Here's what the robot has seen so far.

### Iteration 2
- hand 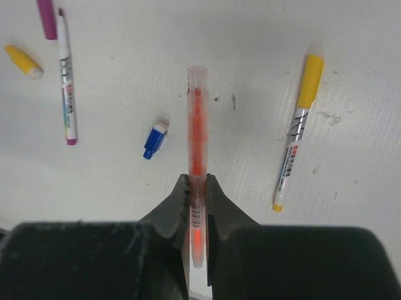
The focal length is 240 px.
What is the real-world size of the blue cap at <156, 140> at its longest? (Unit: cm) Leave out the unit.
4

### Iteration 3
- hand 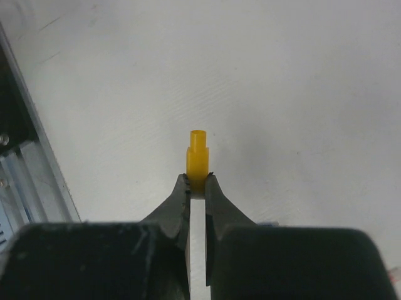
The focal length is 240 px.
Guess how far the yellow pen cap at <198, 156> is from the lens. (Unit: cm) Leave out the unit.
14
